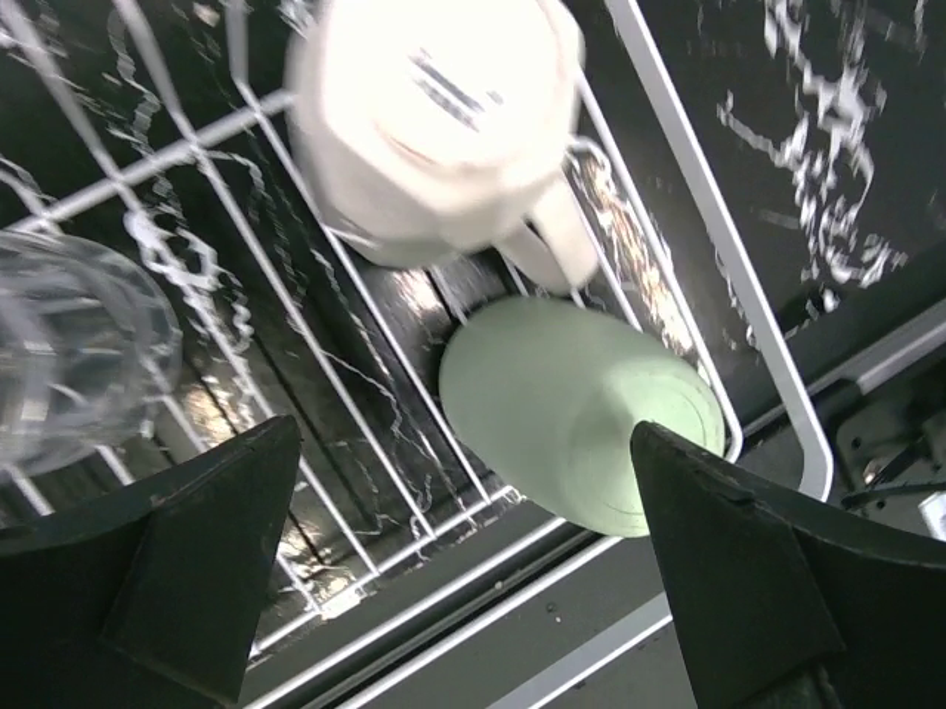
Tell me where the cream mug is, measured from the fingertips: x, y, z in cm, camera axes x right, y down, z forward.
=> (-0.7, -7.3, -2.0)
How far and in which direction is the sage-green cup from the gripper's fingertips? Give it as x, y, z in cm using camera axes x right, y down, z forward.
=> (2.9, -0.1, 0.4)
